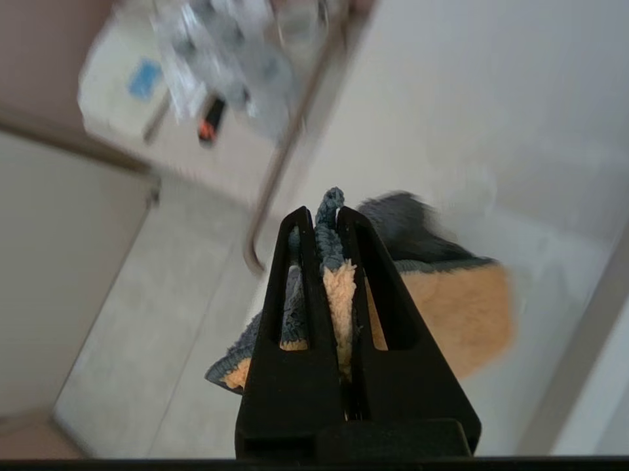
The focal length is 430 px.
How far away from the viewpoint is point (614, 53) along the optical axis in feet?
0.946

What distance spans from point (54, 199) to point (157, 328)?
53.0 centimetres

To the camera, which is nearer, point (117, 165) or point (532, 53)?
point (532, 53)

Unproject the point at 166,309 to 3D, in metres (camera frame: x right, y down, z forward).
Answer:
(-0.504, 0.250, 1.409)

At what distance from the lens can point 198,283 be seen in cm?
136.8

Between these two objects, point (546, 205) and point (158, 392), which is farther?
point (158, 392)

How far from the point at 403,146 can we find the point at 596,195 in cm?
12.9

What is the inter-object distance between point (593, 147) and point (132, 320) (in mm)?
1486

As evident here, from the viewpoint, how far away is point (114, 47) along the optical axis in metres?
1.006

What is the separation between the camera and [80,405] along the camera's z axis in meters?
1.523

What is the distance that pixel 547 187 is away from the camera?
0.955 ft

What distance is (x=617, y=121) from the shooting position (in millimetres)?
282

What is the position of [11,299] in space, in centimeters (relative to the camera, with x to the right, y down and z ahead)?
(-91.0, 19.2, 121.1)

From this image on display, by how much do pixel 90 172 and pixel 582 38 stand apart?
126.5 cm

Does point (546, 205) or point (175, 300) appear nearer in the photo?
point (546, 205)

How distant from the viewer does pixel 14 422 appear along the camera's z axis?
1419 millimetres

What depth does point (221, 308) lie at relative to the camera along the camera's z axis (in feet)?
4.327
